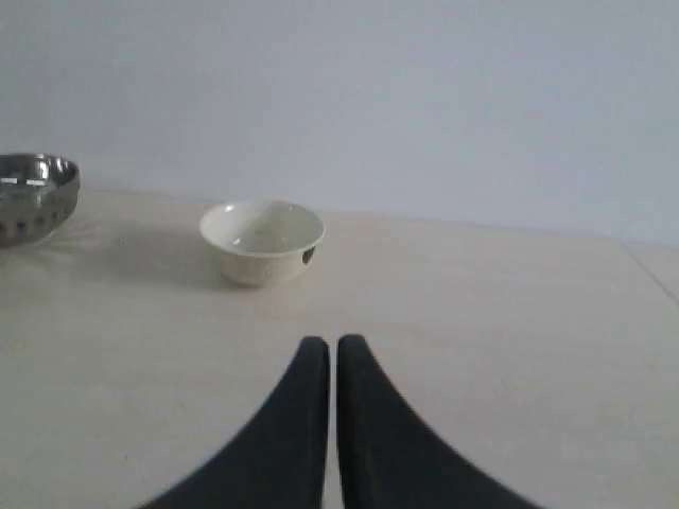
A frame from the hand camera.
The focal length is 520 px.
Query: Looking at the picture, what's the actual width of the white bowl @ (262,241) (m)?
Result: Approximately 0.107 metres.
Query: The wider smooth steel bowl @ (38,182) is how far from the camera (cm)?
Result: Approximately 61.2 centimetres.
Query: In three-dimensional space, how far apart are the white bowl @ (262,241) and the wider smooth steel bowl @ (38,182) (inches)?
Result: Approximately 10.7 inches.
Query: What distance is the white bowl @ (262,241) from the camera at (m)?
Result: Approximately 0.583 metres.
